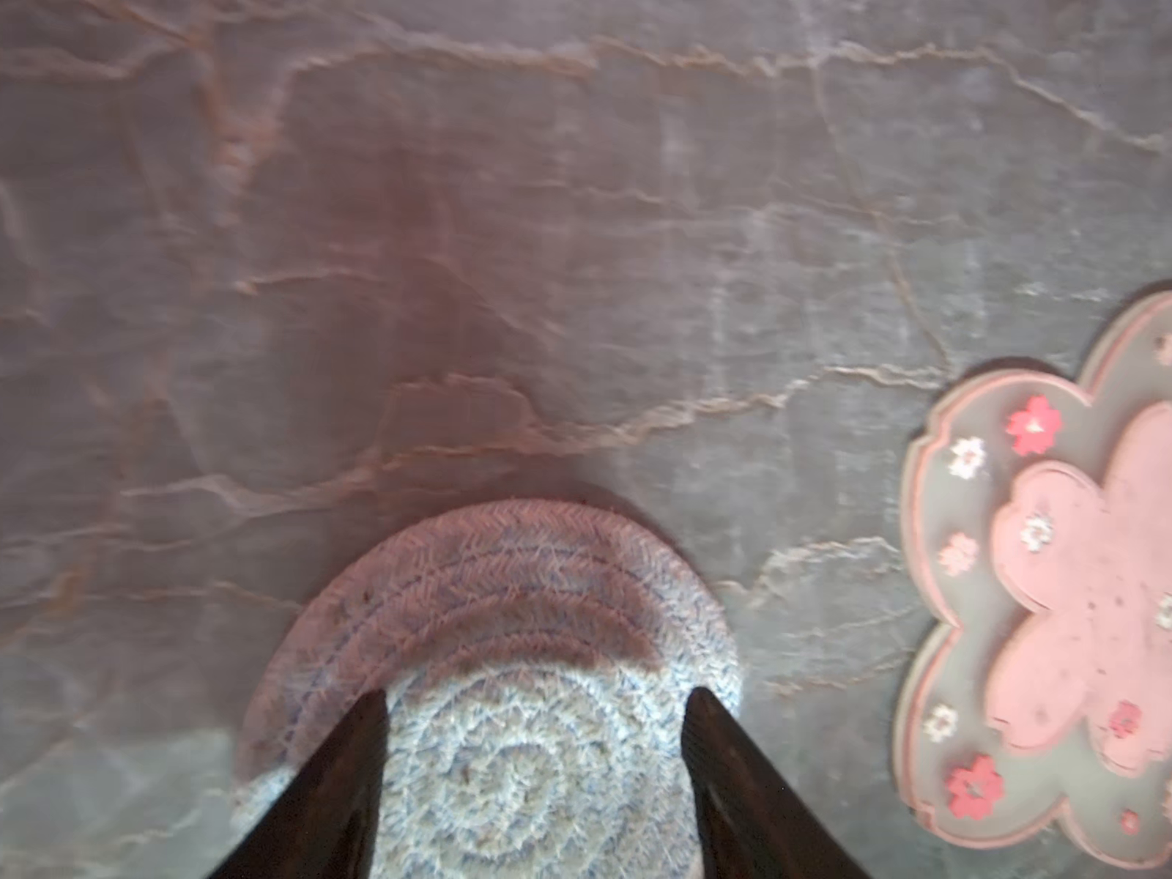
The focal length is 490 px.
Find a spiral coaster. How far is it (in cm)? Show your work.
Pixel: (535, 630)
Edges: (259, 686), (740, 691)
Apparent size = √((740 − 259)² + (691 − 686)²) = 481 px
Actual size ≈ 10.1 cm
Distance = focal length × actual size / apparent size = 490 × 10.1 / 481 = 10.3 cm
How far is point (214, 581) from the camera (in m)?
0.09
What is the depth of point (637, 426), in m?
0.11
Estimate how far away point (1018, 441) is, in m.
0.12
